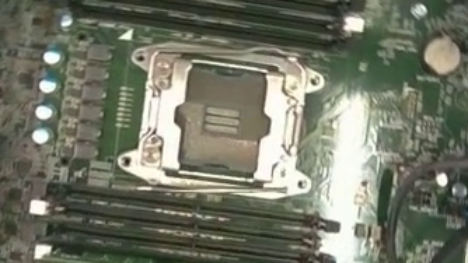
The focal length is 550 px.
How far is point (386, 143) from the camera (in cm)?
30.0
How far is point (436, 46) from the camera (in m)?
0.299
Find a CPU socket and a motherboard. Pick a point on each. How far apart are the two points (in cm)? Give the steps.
CPU socket: pixel (222, 108), depth ≈ 29.3 cm
Motherboard: pixel (166, 133), depth ≈ 28.9 cm
Difference across the image ≈ 3.2 cm
Depth difference = 29.3 - 28.9 = 0.4 cm
Straight-line distance = √(difference across the image² + depth difference²) = √(3.2² + 0.4²) = 3.2 cm
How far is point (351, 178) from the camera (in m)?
0.299
